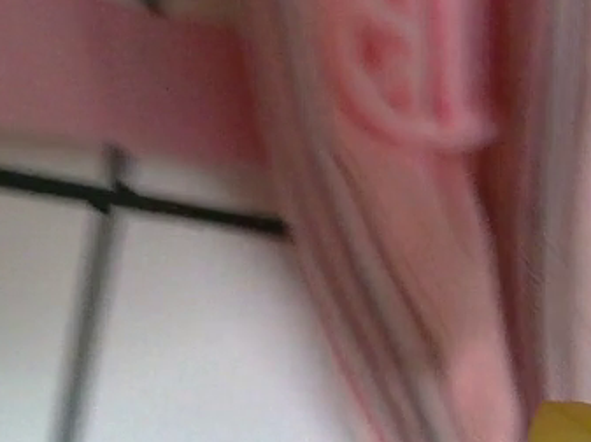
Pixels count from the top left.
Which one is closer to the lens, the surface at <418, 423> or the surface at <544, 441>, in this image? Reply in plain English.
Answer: The surface at <544, 441> is in front.
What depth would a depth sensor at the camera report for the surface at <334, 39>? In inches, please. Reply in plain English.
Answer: The camera is 4.1 inches from the surface at <334, 39>.
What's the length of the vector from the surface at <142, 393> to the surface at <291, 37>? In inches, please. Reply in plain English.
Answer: Somewhere around 2.6 inches.
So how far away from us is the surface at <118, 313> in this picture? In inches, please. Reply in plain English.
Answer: It's 4.6 inches away.
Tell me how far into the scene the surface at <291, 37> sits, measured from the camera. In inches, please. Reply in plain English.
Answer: Looks like 4.2 inches.
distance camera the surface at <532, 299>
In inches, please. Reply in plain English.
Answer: About 4.7 inches from the camera.
